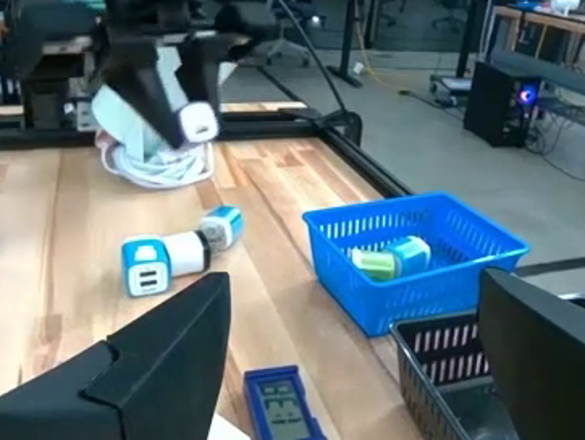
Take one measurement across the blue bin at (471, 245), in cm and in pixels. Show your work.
Real span ≈ 16.5 cm
Opposite edges: (318, 278), (520, 240)
Apparent span = sqrt((520 - 318)^2 + (278 - 240)^2) = 206 px
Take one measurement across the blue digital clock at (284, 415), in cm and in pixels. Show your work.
Real span ≈ 3.4 cm
Opposite edges: (253, 423), (308, 410)
Apparent span = sqrt((308 - 253)^2 + (423 - 410)^2) = 57 px
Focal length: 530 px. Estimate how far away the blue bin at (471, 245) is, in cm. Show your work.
Distance = focal length * real span / apparent span = 530 * 16.5 / 206 = 42.5 cm
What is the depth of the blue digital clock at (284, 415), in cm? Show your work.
Distance = focal length * real span / apparent span = 530 * 3.4 / 57 = 31.6 cm
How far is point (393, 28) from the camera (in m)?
4.88
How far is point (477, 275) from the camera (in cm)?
39.3
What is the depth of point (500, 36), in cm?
365.1
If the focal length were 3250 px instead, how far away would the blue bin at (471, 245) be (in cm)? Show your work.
Distance = focal length * real span / apparent span = 3250 * 16.5 / 206 = 260.3 cm
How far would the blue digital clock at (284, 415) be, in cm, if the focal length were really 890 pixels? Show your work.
Distance = focal length * real span / apparent span = 890 * 3.4 / 57 = 53.1 cm
